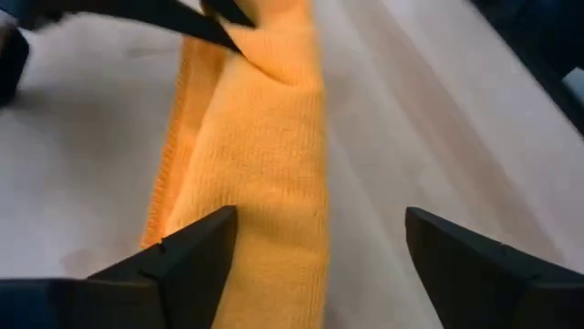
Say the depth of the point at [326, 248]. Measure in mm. 112 millimeters
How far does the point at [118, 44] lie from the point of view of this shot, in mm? 161 millimeters
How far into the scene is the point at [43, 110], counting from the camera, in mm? 142 millimeters
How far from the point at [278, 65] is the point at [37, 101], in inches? 5 inches
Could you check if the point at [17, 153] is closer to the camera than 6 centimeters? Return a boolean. False
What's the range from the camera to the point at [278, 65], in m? 0.12 meters
